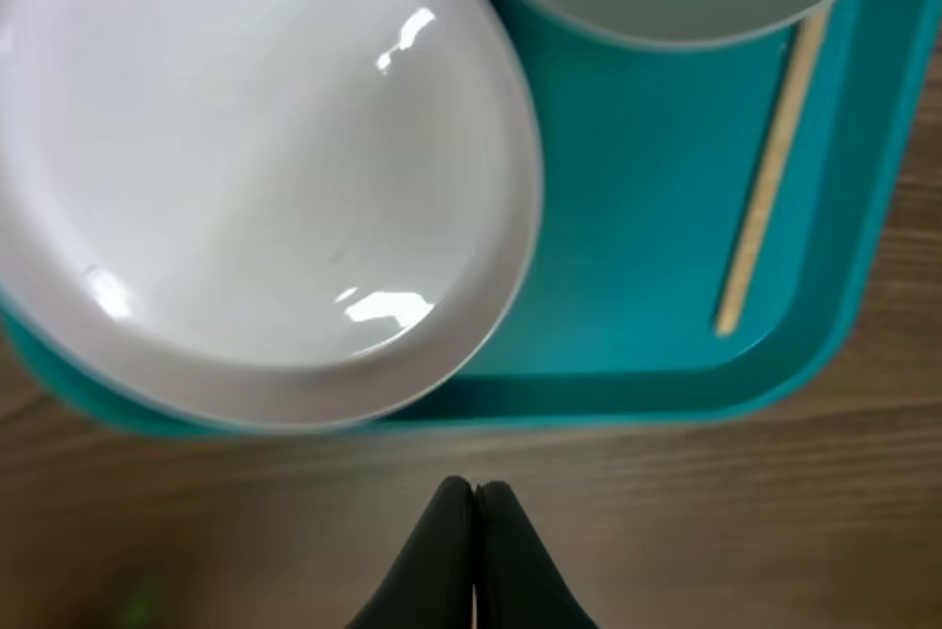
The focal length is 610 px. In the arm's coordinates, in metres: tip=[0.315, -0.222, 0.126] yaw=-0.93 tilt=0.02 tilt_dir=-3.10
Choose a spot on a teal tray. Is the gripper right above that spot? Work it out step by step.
Teal tray: pixel (607, 355)
Going straight down, the gripper lands at: (478, 226)
Offset right in the image ≈ 0.050 m
Offset up in the image ≈ -0.055 m
Image right, in the arm's axes = (cos(yaw), sin(yaw)) = (cos(-0.93), sin(-0.93)) = (0.598, -0.802)
Image up, in the arm's axes = (-sin(yaw), cos(yaw)) = (0.802, 0.598)
Move = offset right × image right + offset up × image up = 0.050 × (0.598, -0.802) + (-0.055) × (0.802, 0.598) = (-0.014, -0.073) m
Goal = tip + move = (0.315, -0.222) + (-0.014, -0.073) = (0.301, -0.295) m
Distance to move = √((-0.014)² + (-0.073)²) = 0.074 m
Lined up (within 0.02 m)? 0.074 ≥ 0.02, so no
